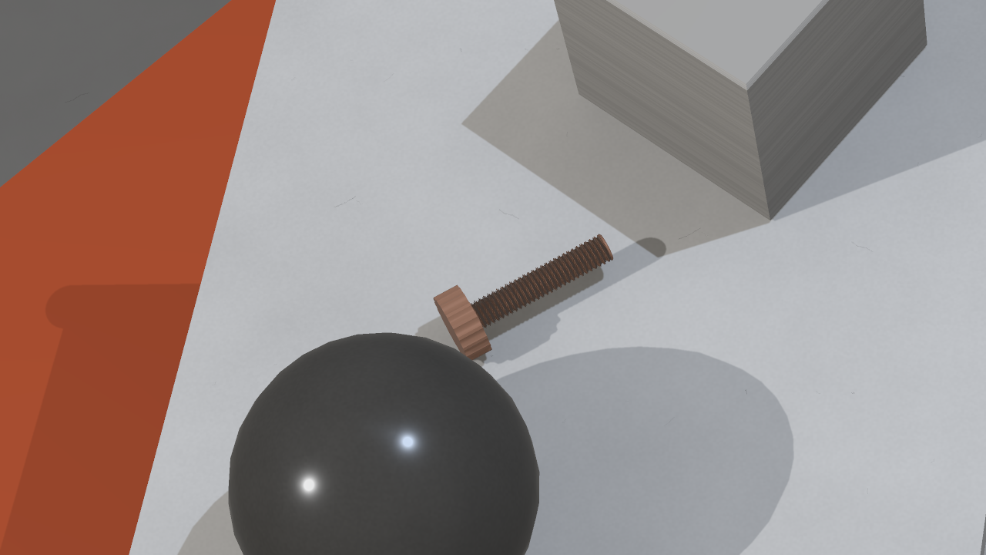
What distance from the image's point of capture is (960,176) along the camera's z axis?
629 millimetres

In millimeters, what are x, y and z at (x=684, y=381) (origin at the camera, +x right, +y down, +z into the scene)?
(37, 20, 618)

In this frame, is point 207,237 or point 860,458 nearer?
point 860,458

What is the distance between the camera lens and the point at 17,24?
2.010 m

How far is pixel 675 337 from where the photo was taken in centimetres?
62.3

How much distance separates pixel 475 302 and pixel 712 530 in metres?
0.065

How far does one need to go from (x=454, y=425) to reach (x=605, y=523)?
55 mm

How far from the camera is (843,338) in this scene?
2.023 ft

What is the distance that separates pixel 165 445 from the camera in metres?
0.630

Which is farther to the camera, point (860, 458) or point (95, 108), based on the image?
point (95, 108)

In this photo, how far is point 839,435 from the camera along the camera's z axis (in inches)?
23.89

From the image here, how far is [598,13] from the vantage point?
0.611 meters

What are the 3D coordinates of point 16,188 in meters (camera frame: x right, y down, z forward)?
(-0.151, -0.028, 1.020)

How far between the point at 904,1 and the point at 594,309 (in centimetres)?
8.5

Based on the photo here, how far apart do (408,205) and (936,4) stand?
0.114 m

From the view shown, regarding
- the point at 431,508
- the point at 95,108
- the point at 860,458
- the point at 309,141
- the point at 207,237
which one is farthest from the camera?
the point at 95,108

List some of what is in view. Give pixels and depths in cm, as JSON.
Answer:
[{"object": "ball", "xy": [384, 456], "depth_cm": 55.8}]

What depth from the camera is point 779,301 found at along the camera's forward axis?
623 mm
